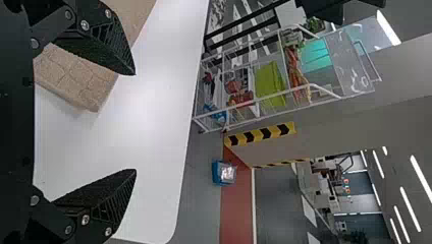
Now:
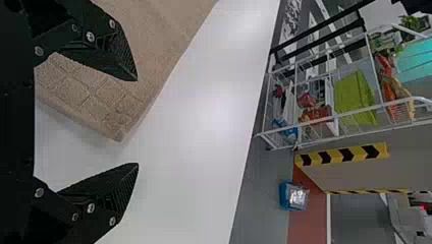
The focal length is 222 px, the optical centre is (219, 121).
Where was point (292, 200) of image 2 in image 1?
[223, 176]
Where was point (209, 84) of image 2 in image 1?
[156, 69]
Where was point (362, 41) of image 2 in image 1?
[276, 36]
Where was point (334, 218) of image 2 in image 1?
[258, 188]
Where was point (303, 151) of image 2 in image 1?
[230, 133]
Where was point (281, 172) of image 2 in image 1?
[213, 152]
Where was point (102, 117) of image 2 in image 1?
[77, 92]
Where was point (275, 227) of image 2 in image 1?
[209, 201]
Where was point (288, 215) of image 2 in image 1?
[220, 189]
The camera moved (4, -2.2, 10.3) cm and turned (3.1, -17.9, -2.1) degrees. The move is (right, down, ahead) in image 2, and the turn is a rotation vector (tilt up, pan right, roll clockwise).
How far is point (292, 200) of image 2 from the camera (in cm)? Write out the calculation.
Match in image 1: (223, 176)
Lens distortion: small
Without the rotation = (223, 176) rotated by (-3.1, 17.9, 2.1) degrees = (293, 194)
Disparity in y = 194 - 200 = -6 px, too small to triangulate
Estimated depth ≈ 191.2 cm
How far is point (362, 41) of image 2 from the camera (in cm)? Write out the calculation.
Match in image 1: (276, 36)
Lens distortion: small
Without the rotation = (276, 36) rotated by (-3.1, 17.9, 2.1) degrees = (361, 42)
Disparity in x = 361 - 362 = -1 px, too small to triangulate
Estimated depth ≈ 188.3 cm
